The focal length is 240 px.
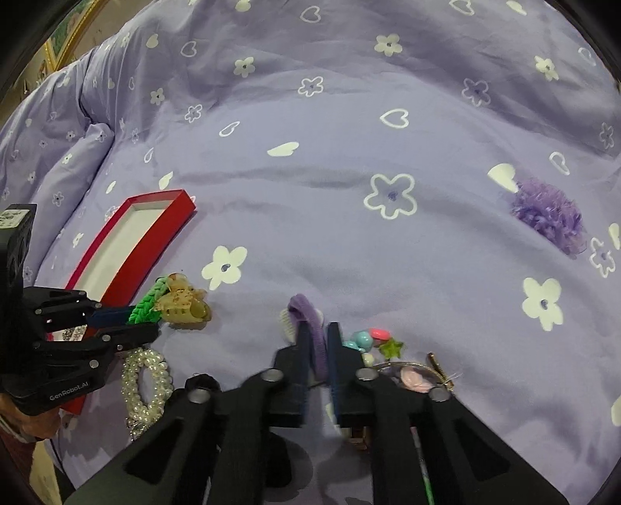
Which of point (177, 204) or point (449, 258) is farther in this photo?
point (177, 204)

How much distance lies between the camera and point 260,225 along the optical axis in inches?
7.82

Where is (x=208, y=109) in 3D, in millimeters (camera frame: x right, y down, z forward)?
(-204, -300, 352)

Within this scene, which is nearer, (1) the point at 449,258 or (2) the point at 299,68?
(1) the point at 449,258

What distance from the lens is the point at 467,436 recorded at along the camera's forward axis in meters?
0.05

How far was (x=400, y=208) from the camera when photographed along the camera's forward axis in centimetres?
17.3

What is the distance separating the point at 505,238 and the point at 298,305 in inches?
6.10

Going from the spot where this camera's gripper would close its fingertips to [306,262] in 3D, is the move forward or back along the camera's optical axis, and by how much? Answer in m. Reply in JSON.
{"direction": "forward", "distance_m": 0.039}

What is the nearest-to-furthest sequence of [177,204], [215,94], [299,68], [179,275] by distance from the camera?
[179,275] → [177,204] → [299,68] → [215,94]

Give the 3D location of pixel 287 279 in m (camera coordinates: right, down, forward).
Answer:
(-0.019, 0.009, 0.164)

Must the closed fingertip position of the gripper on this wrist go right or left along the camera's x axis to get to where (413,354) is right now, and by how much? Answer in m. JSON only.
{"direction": "right", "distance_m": 0.053}

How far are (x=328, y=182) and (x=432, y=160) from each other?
109mm

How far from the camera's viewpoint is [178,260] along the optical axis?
0.21 m

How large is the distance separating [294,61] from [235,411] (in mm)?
442

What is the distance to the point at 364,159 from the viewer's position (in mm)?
211

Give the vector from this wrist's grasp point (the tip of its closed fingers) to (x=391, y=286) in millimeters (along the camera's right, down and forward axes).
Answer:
(46, -24, 14)

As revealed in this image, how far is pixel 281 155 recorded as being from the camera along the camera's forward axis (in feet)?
0.81

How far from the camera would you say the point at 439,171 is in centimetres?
19.3

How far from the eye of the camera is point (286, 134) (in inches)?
10.46

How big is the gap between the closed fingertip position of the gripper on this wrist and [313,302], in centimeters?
2.6

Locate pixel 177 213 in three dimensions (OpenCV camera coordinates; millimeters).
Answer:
(-151, -58, 226)

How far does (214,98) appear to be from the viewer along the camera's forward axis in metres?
0.34

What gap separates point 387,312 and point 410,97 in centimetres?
28.6

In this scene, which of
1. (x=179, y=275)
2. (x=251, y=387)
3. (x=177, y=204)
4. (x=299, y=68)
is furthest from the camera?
(x=299, y=68)

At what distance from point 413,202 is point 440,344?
0.353ft

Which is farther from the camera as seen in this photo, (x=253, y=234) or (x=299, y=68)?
(x=299, y=68)

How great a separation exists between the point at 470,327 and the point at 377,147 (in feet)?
0.63
